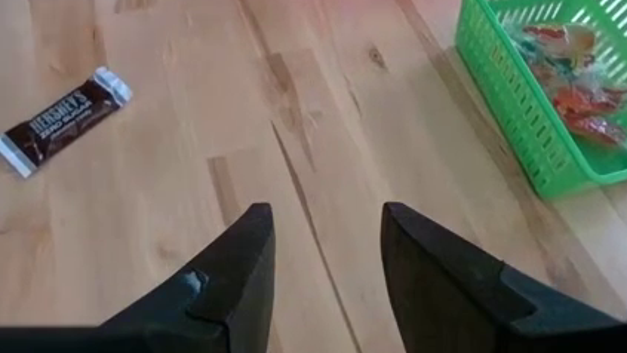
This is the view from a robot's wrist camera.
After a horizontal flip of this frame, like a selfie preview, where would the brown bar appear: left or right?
right
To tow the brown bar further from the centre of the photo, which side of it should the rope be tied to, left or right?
left
